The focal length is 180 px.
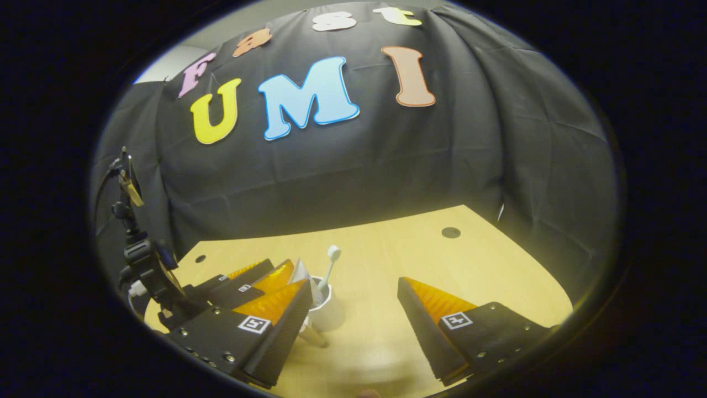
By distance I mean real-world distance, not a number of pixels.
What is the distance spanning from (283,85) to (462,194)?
80.2 centimetres

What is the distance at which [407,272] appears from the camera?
0.33 metres

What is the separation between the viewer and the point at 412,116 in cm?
48.7

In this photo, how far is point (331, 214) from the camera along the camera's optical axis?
613 mm

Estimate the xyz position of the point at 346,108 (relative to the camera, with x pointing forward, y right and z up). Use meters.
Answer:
(0.484, -0.026, 0.343)

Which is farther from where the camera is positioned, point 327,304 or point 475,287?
point 475,287

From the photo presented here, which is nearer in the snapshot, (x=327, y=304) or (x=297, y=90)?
(x=327, y=304)

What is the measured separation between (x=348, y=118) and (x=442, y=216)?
463mm

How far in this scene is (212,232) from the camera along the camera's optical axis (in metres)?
0.61

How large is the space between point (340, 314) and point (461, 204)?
2.006ft

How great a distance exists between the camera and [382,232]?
1.628 feet

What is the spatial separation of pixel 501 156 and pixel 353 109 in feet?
1.99

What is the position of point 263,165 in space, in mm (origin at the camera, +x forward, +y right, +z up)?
(548, -318, 152)

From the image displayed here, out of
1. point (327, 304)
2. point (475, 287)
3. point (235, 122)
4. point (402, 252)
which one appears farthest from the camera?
point (235, 122)

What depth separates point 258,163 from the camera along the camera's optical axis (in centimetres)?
54.5

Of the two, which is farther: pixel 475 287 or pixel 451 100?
pixel 451 100

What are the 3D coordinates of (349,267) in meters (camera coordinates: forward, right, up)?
(0.379, -0.011, -0.163)

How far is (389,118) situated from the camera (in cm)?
49.3

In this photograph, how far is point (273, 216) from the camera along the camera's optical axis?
0.61 m

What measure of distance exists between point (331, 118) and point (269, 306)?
1.841 ft

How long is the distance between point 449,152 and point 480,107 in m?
0.27

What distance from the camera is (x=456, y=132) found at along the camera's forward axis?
0.50m

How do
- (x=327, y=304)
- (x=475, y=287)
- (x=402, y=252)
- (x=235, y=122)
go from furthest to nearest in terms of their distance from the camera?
(x=235, y=122) > (x=402, y=252) > (x=475, y=287) > (x=327, y=304)
